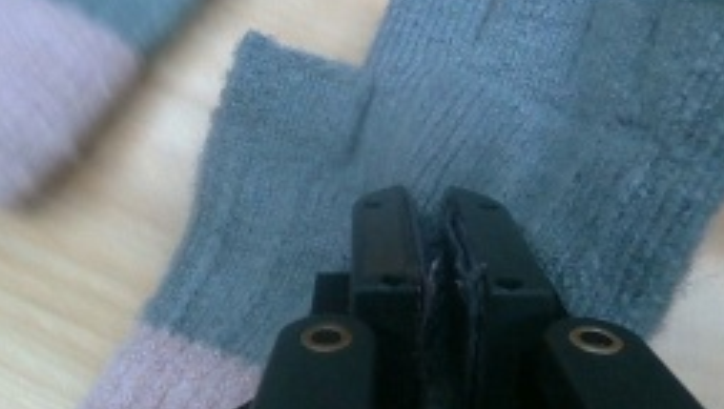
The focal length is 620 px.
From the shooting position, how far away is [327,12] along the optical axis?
0.180 m

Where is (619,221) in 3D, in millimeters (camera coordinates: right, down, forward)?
(38, 3, 91)

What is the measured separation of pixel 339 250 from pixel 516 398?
0.133 ft

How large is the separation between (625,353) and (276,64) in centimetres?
7.6

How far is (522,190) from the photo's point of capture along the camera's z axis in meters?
0.100

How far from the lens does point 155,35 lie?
0.163 metres

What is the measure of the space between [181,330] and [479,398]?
55 millimetres

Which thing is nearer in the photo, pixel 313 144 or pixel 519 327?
pixel 519 327

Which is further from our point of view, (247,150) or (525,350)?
(247,150)

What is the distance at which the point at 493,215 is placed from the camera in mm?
89

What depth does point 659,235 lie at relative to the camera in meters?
0.090

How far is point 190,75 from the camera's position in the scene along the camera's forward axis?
16.9cm

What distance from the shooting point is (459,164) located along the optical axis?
0.102 m

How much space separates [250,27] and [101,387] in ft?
0.337

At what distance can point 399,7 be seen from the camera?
0.121 meters

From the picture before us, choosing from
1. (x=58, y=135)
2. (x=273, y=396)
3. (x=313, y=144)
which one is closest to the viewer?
(x=273, y=396)

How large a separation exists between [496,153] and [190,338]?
0.060 meters

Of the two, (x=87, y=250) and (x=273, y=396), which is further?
(x=87, y=250)

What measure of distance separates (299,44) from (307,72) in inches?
2.63

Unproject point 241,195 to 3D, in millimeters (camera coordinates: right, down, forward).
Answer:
(-21, -2, 111)

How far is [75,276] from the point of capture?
5.65 inches

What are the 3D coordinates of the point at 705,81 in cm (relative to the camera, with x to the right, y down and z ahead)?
(4.8, -1.7, 8.6)

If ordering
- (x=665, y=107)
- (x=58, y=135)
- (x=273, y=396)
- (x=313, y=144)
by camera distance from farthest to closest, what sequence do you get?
(x=58, y=135) → (x=313, y=144) → (x=665, y=107) → (x=273, y=396)
